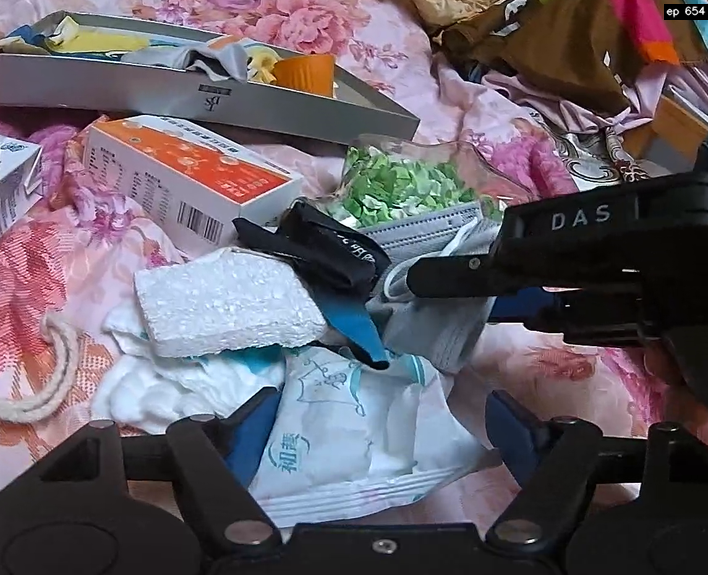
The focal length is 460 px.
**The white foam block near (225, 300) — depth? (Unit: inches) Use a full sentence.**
The range from the camera to the white foam block near (225, 300) is 7.2 inches.

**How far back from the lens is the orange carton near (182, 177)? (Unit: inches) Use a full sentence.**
The orange carton near (182, 177) lies at roughly 9.3 inches from the camera.

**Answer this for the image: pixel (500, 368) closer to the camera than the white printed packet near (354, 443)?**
Nope

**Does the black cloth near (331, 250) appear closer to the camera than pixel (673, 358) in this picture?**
Nope

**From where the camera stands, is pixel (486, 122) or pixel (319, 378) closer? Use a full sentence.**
In the comparison between pixel (486, 122) and pixel (319, 378), the closer to the camera is pixel (319, 378).

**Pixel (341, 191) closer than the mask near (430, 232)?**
Nope

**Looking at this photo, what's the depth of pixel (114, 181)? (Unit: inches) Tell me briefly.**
Along the camera's viewing axis, pixel (114, 181) is 9.8 inches out.

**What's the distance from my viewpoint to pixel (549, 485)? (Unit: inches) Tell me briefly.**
The distance between the lens and pixel (549, 485) is 2.8 inches.

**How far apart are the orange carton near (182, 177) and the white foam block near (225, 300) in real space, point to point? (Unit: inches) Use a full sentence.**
A string stretched from the orange carton near (182, 177) to the white foam block near (225, 300) would measure 3.7 inches.

